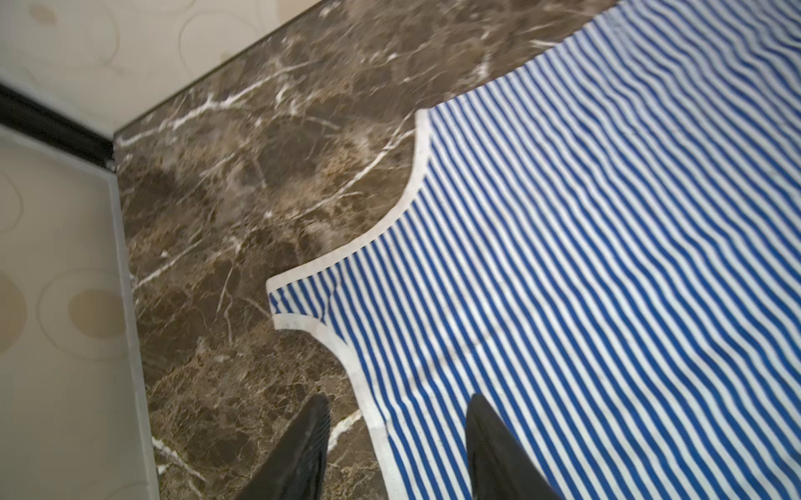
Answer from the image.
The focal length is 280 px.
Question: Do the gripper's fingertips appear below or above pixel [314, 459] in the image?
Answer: above

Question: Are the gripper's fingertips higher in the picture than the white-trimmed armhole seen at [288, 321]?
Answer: no

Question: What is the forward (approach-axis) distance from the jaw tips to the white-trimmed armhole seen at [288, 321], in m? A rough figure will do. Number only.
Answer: 0.13

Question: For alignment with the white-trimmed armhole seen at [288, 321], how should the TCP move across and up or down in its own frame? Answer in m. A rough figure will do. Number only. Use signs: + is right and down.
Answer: -0.10, 0.08

